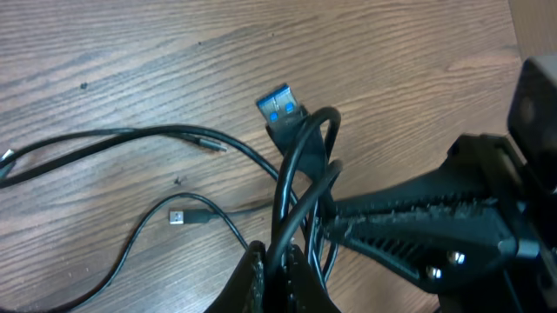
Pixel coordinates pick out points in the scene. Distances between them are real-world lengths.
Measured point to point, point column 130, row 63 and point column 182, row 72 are 48 mm apart.
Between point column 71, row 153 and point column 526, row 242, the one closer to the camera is point column 526, row 242.
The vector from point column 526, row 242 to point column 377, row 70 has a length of 344 mm.
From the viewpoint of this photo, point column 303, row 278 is 67 mm away.
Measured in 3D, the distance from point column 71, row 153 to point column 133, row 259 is 112 mm.
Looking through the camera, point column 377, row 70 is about 415 mm away.
